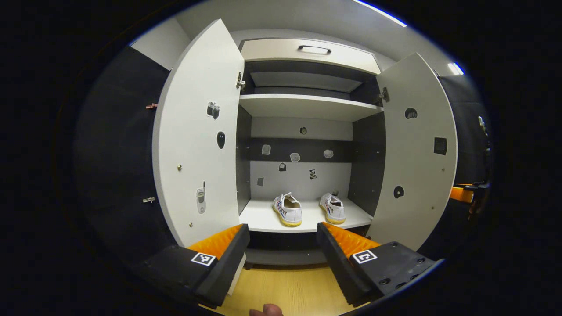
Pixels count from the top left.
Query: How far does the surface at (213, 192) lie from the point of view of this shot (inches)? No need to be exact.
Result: I'd estimate 9 inches.
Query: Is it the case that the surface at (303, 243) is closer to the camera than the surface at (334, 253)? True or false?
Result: false
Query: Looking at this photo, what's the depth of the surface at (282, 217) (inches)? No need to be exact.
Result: Looks like 17 inches.
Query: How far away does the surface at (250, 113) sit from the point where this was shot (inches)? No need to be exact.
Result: That's 22 inches.
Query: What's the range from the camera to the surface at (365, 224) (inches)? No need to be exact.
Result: Depth: 14 inches.
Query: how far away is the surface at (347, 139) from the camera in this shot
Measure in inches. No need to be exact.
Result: The depth is 25 inches.
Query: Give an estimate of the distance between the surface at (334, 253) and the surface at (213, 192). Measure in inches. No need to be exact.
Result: They're about 9 inches apart.
